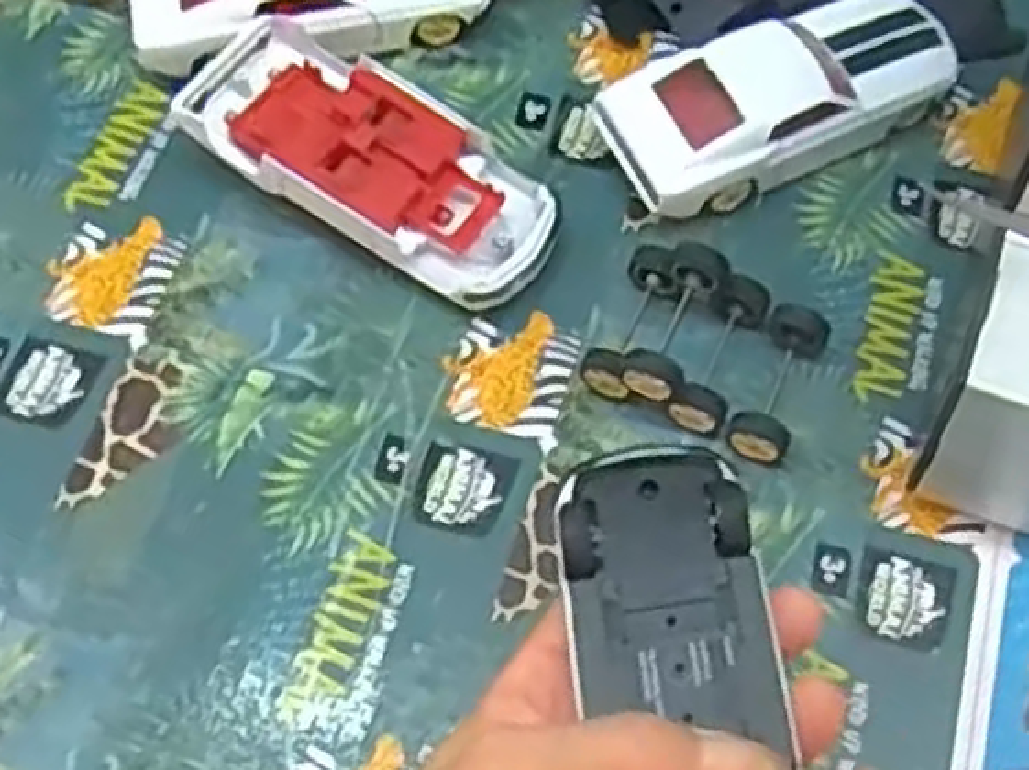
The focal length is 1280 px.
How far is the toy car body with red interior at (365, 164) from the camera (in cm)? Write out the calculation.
Endpoints: (210, 60), (546, 261)
Physical size ≈ 13.4 cm
Size in pixels = sqrt((546 - 210)^2 + (261 - 60)^2) = 392 px
Distance from the camera = focal length * physical size / size in pixels = 1280 * 13.4 / 392 = 43.8 cm
